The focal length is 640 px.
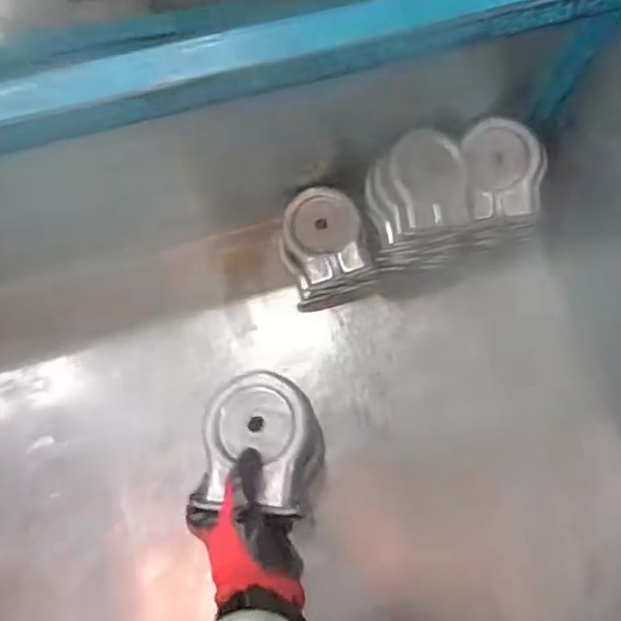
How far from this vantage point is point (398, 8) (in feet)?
1.694

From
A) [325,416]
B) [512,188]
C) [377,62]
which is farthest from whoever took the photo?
[325,416]

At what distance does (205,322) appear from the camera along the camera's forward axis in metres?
0.853

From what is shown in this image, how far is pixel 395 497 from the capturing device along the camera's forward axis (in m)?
0.807

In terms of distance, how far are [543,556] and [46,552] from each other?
0.577 meters

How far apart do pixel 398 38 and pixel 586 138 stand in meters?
0.369

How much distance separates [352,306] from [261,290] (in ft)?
0.402

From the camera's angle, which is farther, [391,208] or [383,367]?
[383,367]

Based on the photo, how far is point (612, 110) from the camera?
2.410 ft

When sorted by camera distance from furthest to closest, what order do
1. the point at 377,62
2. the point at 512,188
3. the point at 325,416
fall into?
the point at 325,416 > the point at 512,188 > the point at 377,62

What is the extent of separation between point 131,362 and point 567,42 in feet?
2.167

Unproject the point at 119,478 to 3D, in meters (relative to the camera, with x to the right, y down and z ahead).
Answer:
(-0.229, 0.200, 0.804)

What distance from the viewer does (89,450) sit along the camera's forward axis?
2.658ft

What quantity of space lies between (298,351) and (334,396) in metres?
0.073

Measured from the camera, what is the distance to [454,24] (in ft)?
1.696

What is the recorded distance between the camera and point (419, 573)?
789 millimetres

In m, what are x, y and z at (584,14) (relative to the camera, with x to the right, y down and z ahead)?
(0.235, -0.254, 0.523)

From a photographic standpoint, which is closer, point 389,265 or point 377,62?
point 377,62

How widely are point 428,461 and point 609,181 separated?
416mm

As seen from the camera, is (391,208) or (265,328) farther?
(265,328)

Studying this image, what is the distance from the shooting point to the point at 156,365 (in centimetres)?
84.0

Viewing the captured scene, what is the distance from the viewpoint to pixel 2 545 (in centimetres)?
77.2

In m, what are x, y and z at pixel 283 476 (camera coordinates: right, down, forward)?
(-0.023, 0.145, 0.586)
